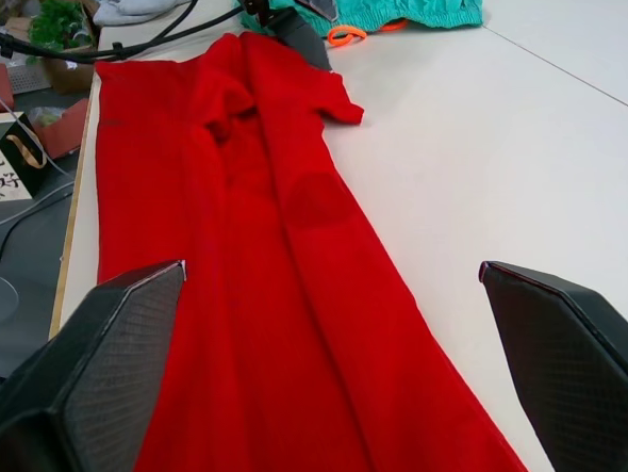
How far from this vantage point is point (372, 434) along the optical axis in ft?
0.462

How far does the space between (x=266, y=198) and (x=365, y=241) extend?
0.067m

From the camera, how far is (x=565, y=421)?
7.1 centimetres

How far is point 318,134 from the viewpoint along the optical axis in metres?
0.264

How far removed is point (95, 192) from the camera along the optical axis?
0.255 meters

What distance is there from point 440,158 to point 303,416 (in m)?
0.178

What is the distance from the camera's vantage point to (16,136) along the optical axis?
1.230 meters

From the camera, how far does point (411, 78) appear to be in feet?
1.117

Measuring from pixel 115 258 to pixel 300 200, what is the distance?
9.7cm

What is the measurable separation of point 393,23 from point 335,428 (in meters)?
0.399

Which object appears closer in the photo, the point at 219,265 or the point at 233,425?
the point at 233,425

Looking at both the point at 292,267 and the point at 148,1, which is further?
the point at 148,1

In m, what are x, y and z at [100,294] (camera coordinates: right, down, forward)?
(-0.037, 0.010, 0.073)

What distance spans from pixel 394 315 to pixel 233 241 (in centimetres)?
8.9

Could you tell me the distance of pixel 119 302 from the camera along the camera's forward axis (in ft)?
0.231

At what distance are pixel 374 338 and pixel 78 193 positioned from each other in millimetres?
205

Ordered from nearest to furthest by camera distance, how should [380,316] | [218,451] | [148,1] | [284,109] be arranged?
[218,451]
[380,316]
[284,109]
[148,1]

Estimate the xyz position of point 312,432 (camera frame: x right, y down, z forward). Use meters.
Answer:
(0.000, 0.068, 0.146)

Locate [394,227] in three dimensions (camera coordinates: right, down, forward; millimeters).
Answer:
(42, -4, 219)

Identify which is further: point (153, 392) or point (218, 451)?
point (218, 451)

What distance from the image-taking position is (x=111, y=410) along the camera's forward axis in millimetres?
65

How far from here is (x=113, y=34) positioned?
0.449 metres

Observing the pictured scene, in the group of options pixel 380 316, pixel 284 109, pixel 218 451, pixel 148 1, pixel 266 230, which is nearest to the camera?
pixel 218 451
